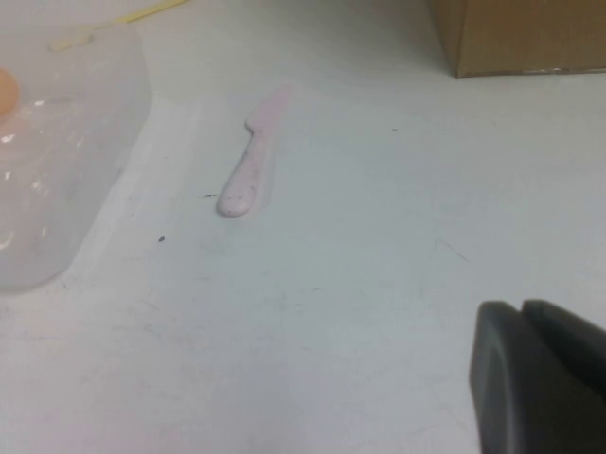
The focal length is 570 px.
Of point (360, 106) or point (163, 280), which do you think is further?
point (360, 106)

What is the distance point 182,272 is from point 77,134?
0.554 ft

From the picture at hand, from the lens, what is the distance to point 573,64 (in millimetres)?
443

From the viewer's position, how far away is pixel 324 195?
356 mm

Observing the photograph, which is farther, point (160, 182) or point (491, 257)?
point (160, 182)

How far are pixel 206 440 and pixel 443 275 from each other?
143 millimetres

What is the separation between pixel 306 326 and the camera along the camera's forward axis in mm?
279

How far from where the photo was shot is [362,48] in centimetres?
51.2

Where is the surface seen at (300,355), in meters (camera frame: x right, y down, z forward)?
(0.002, 0.057, 0.267)

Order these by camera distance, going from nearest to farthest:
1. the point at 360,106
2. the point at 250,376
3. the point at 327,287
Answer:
the point at 250,376 < the point at 327,287 < the point at 360,106

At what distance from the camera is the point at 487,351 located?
0.099 meters

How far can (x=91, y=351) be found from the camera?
0.912 ft

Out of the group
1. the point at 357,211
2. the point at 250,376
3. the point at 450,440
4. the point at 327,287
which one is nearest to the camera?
the point at 450,440

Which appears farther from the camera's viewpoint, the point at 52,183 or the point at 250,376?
the point at 52,183

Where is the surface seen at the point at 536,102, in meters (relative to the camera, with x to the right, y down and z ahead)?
(0.175, -0.095, 0.420)

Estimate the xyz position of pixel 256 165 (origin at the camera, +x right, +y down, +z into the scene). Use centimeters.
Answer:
(-2.6, -4.6, 38.4)

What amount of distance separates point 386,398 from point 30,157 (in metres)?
0.295

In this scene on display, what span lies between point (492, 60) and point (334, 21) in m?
0.180

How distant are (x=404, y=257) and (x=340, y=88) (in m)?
0.200

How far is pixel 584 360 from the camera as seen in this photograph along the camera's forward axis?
9.0cm

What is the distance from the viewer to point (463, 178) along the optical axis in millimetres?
359

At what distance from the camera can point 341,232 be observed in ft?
1.082

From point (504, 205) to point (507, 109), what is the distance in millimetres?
113
